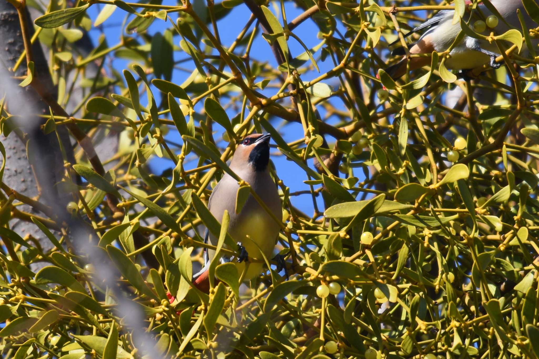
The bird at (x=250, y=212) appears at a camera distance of 759 mm.
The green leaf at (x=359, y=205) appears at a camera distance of 575 mm.
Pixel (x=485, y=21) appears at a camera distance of 680 mm.
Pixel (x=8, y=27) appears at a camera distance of 852 mm.
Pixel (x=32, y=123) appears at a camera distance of 742 mm.
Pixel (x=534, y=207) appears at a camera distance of 724 mm.
